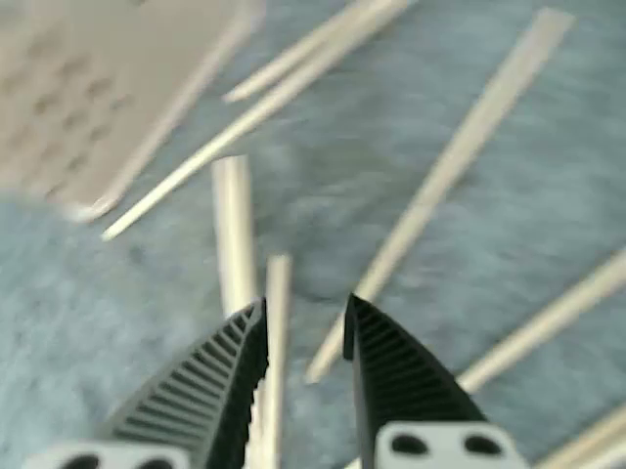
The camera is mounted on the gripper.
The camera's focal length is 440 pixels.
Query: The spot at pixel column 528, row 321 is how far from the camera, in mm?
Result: 174 mm
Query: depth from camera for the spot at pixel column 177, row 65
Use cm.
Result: 20.7 cm
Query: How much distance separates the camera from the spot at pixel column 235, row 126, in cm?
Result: 20.5 cm
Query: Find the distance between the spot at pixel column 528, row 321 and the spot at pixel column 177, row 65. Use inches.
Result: 7.5 in
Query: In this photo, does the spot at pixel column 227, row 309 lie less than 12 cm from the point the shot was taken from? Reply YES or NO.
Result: NO
